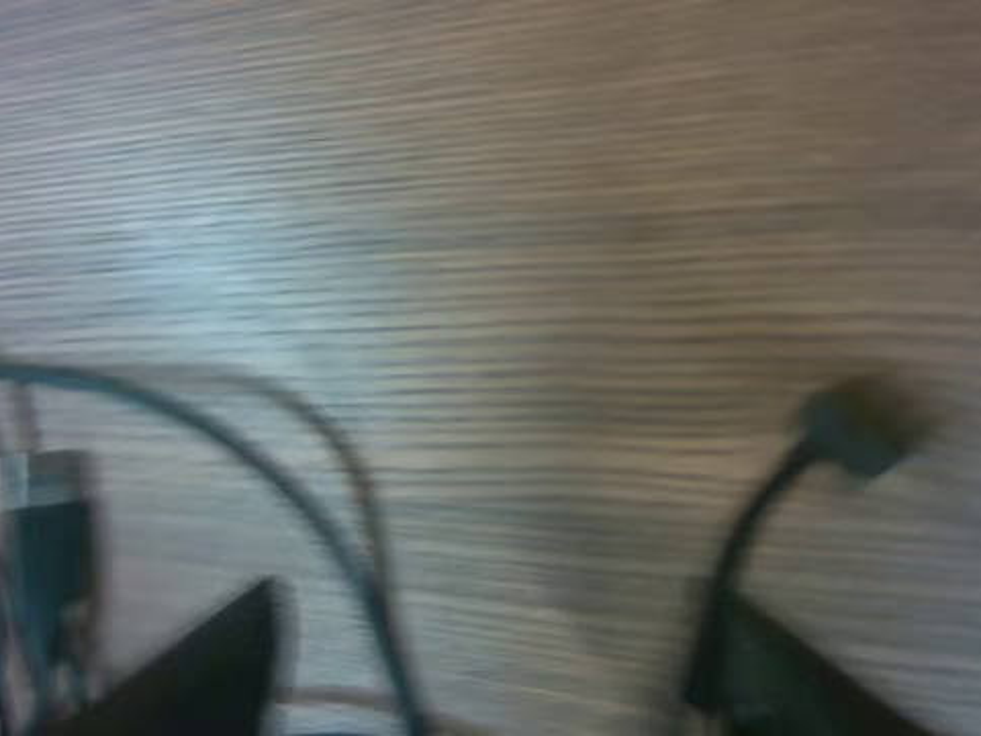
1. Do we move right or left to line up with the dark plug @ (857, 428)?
right
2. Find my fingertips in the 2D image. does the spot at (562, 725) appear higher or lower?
lower
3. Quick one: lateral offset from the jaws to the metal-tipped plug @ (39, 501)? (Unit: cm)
left 11.8cm
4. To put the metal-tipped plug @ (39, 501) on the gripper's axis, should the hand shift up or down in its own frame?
down
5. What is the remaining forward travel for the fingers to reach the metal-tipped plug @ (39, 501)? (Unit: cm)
6.6cm
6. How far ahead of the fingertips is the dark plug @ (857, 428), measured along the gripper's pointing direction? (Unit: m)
0.028m
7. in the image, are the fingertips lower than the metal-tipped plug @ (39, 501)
yes
